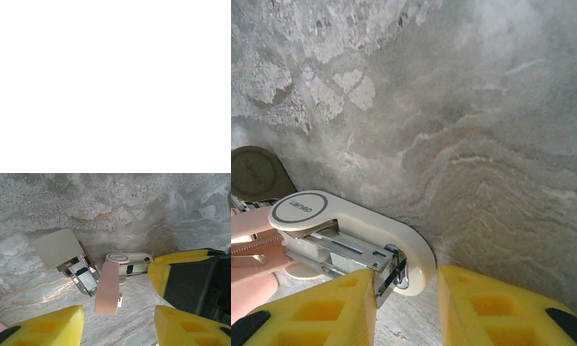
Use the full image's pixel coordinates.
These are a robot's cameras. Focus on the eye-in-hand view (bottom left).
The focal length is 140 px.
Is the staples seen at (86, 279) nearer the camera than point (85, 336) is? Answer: yes
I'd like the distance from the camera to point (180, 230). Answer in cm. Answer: Its depth is about 18.9 cm.
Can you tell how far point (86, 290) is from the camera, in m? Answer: I'd say 0.149 m.
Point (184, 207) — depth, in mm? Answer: Roughly 176 mm from the viewpoint.
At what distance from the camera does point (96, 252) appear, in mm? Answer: Roughly 155 mm from the viewpoint.
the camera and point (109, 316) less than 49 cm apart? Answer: yes
